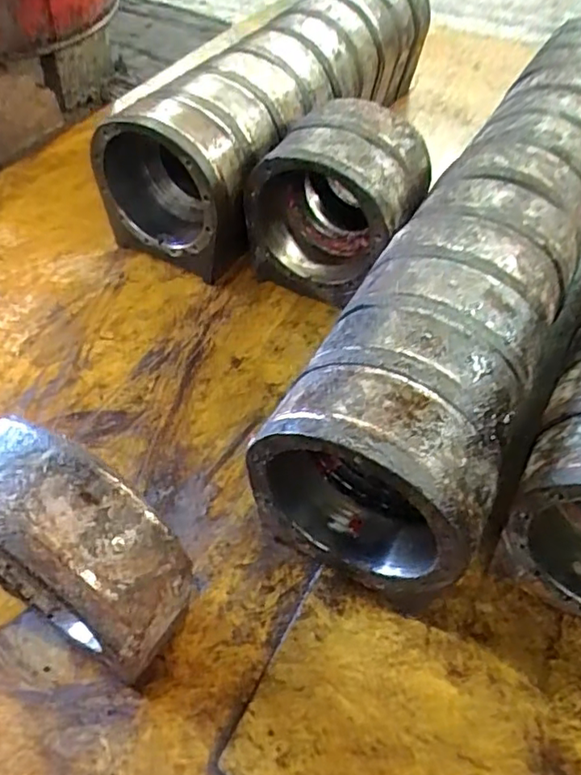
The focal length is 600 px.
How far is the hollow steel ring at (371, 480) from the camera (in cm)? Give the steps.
Opposite edges: (263, 424), (481, 537)
True size ~ 23.6 cm
Size in pixels = sqrt((481 - 263)**2 + (537 - 424)**2) = 246 px
Distance from the camera = focal length * true size / size in pixels = 600 * 23.6 / 246 = 57.6 cm
